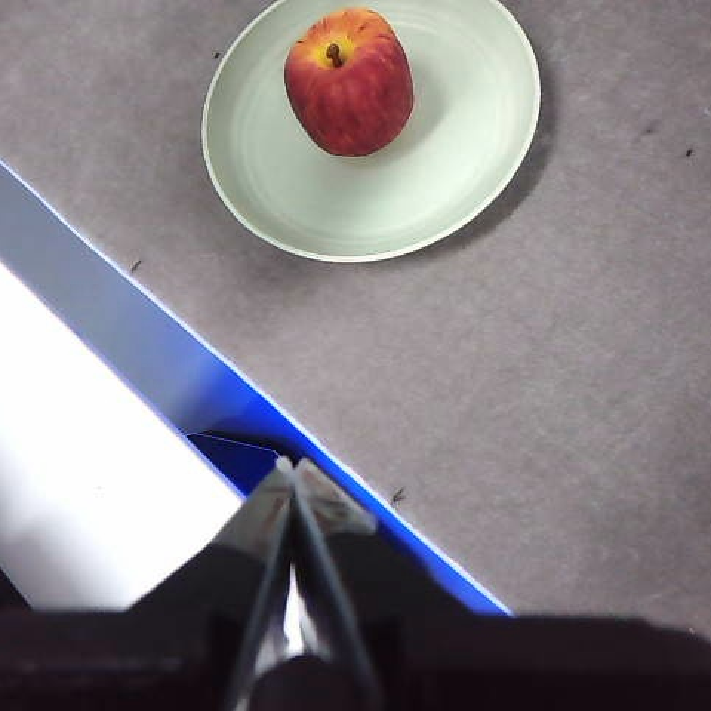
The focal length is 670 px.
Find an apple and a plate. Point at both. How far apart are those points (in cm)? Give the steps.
Apple: at (347, 74), depth: about 35.7 cm
Plate: at (387, 203), depth: about 40.2 cm
Difference across the image: about 6.5 cm
Depth difference = 40.2 - 35.7 = 4.5 cm
Distance = sqrt(difference across the image^2 + depth difference^2) = sqrt(6.5^2 + 4.5^2) = 7.9 cm
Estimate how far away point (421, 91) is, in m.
0.420
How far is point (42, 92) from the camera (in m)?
0.491
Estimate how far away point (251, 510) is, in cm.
10.8
